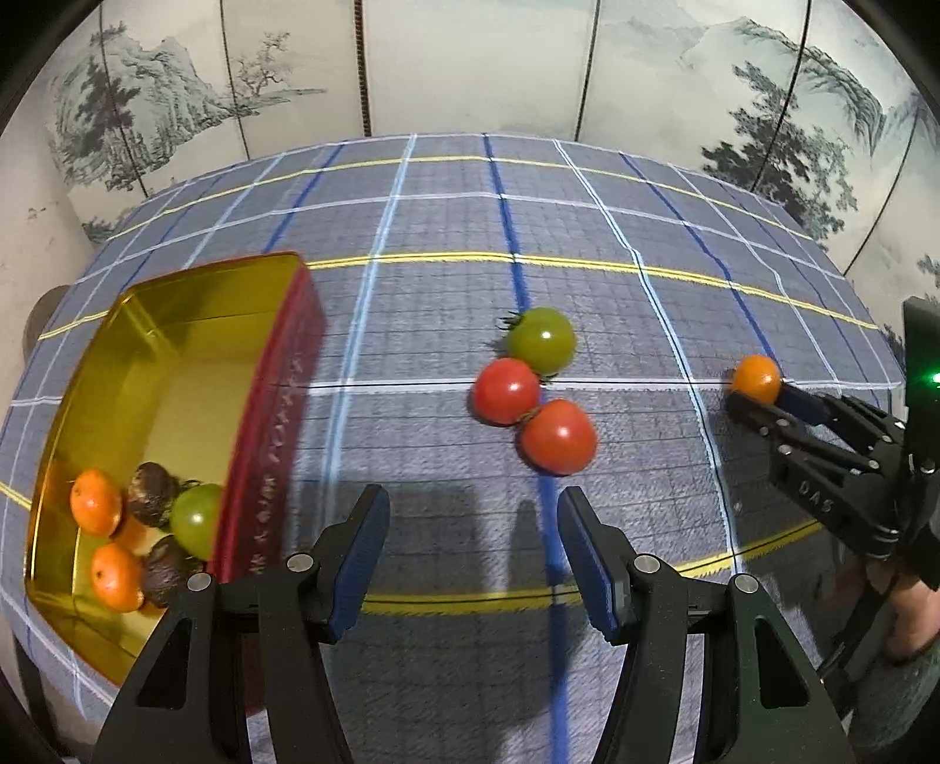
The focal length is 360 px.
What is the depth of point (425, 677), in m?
0.113
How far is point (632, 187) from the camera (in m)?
0.353
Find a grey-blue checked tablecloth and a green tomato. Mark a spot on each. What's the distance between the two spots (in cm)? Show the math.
Grey-blue checked tablecloth: pixel (588, 224), depth: about 28.9 cm
Green tomato: pixel (542, 341), depth: about 17.0 cm
Gap across the image: about 14.9 cm
Depth gap = 28.9 - 17.0 = 11.9 cm
Straight-line distance = sqrt(gap across the image^2 + depth gap^2) = sqrt(14.9^2 + 11.9^2) = 19.1 cm
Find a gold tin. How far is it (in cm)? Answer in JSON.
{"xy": [177, 329], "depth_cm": 20.5}
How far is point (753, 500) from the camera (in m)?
0.156
